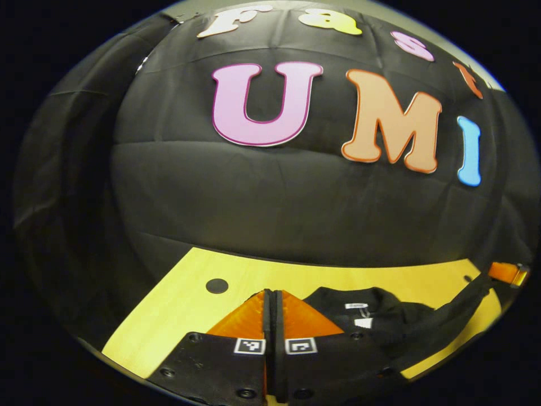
Operator: How much is the distance from the black garment near (394, 318) to the white tags near (364, 323)?
Robot: roughly 6.9 cm
Operator: How far is the surface at (264, 145) from the surface at (321, 188)?
Robot: roughly 18.3 cm
Operator: Say the depth of the surface at (182, 195).
Robot: roughly 48.6 cm
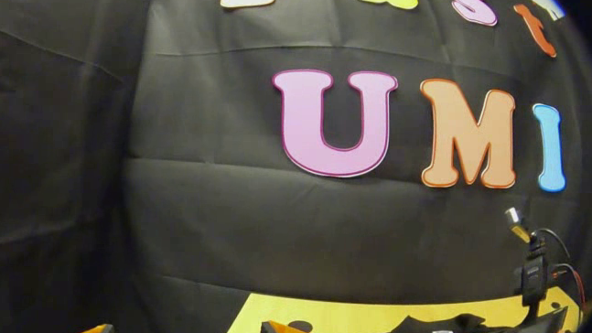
Operator: How much is the distance from the surface at (322, 178) to the surface at (16, 128)?
Robot: roughly 64.4 cm
Operator: How far is the surface at (367, 198) from the surface at (354, 233)?
Robot: roughly 10.1 cm
Operator: Say the depth of the surface at (16, 128).
Robot: roughly 28.8 cm
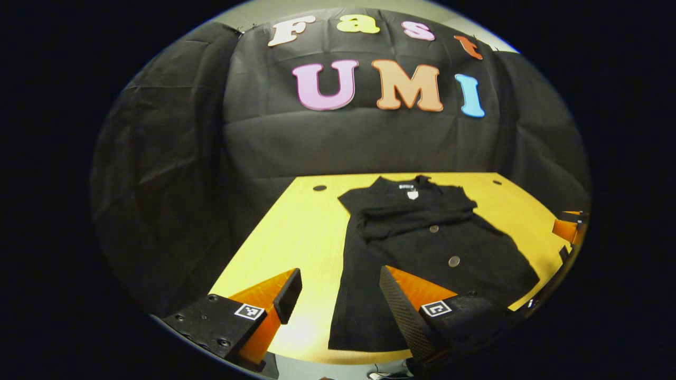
Operator: How much is the distance from the surface at (402, 128) to the garment near (422, 248)?
Robot: roughly 59.9 cm
Operator: How far is the surface at (358, 176) from the surface at (457, 208)?
Robot: roughly 45.3 cm
Operator: Say the depth of the garment near (422, 248).
Robot: roughly 27.7 cm
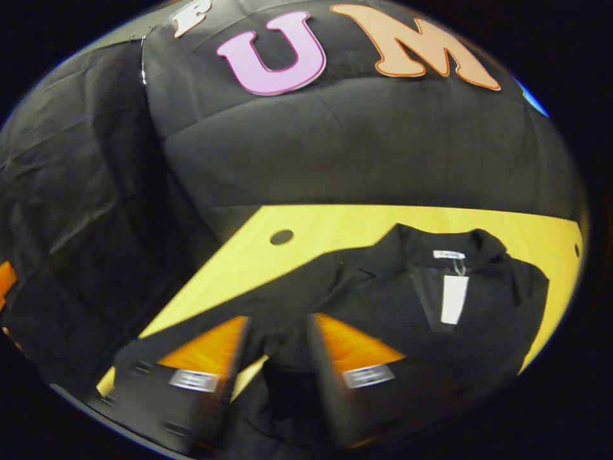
Operator: How much is the distance from the garment near (381, 300) to the surface at (331, 235)?
Robot: roughly 20.7 cm
Operator: How far is the surface at (292, 312) from the surface at (248, 274)?
Robot: roughly 14.6 cm
Operator: Say the depth of the surface at (215, 260).
Robot: roughly 43.6 cm
